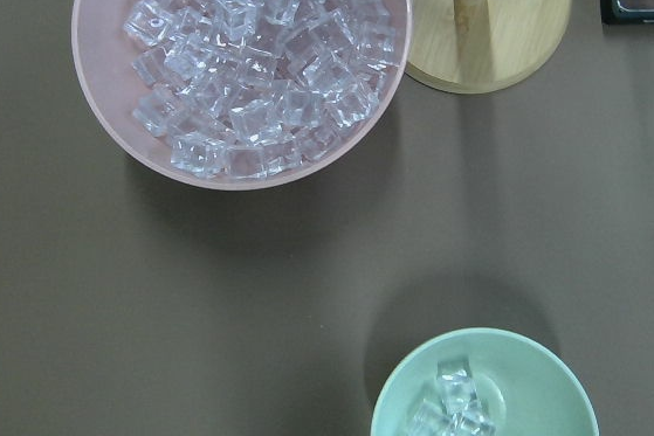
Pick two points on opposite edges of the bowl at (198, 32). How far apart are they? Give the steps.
Physical size ≈ 19.7 cm
Opposite edges: (71, 32), (410, 32)
Size in the image = 410 - 71 = 339 px
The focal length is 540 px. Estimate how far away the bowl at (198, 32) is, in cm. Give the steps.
Depth = focal length · physical size / size in the image = 540 · 19.7 / 339 = 31.4 cm
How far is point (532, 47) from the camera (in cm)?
39.7
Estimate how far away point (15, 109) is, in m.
0.41
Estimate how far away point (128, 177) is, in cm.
40.4
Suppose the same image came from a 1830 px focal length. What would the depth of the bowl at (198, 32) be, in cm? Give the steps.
Depth = focal length · physical size / size in the image = 1830 · 19.7 / 339 = 106.3 cm
